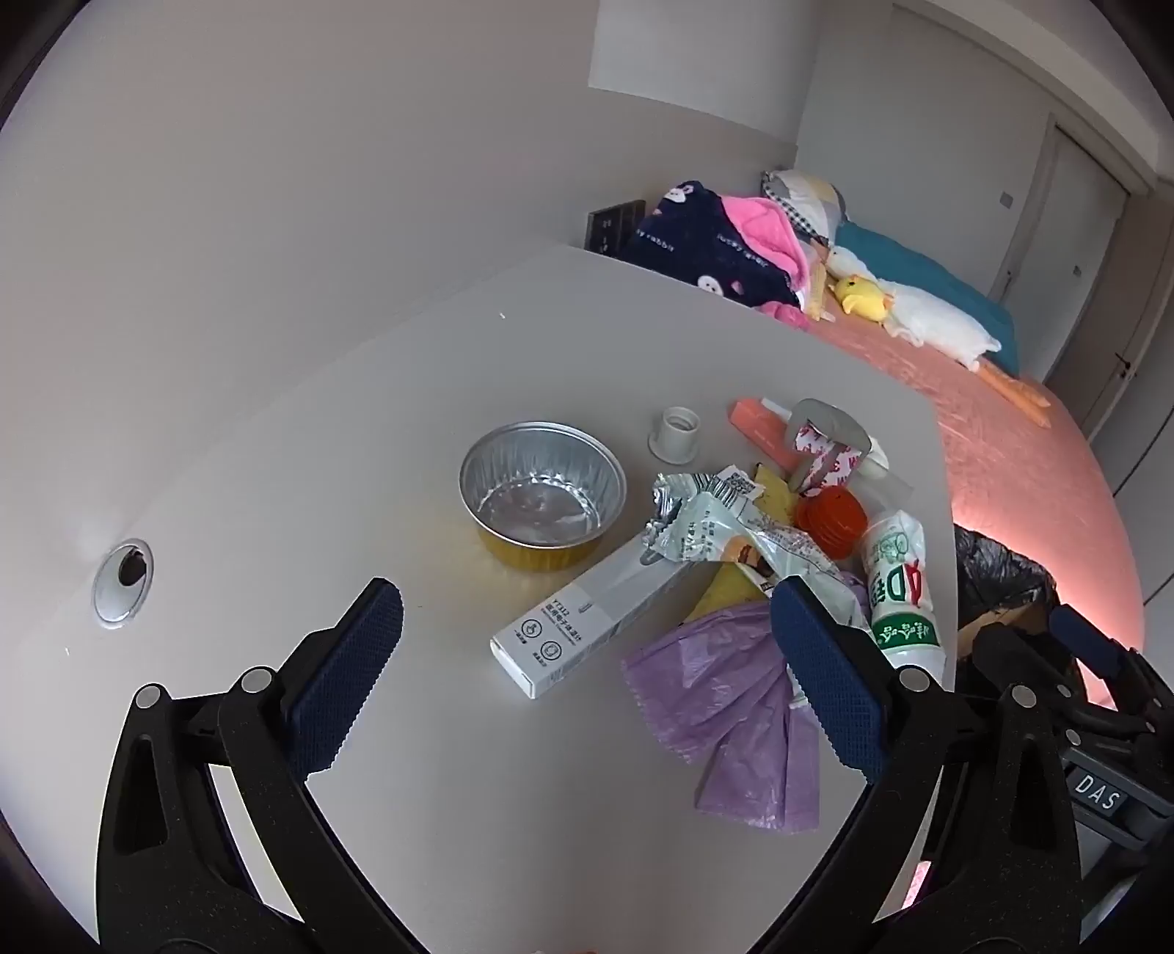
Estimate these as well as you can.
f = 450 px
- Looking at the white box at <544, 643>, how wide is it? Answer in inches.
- 1.1 in.
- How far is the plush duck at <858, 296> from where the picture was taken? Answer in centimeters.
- 123.0 cm.
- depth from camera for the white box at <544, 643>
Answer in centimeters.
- 16.8 cm.
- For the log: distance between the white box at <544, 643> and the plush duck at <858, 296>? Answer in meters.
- 1.534 m.
